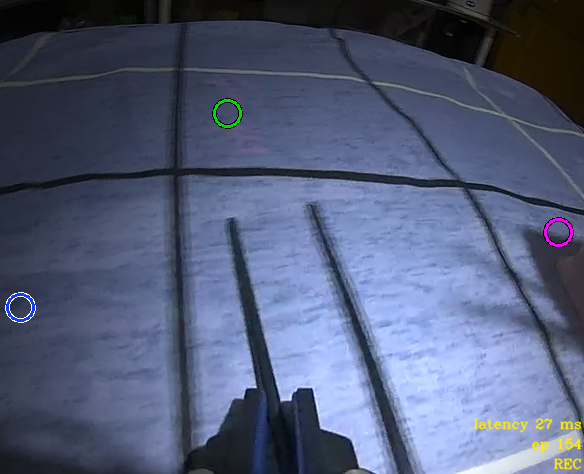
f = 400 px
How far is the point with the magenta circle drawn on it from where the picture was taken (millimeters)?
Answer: 230
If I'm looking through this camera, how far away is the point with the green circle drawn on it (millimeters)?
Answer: 248
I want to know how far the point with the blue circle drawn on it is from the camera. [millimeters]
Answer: 125
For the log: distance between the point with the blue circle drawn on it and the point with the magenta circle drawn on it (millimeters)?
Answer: 303
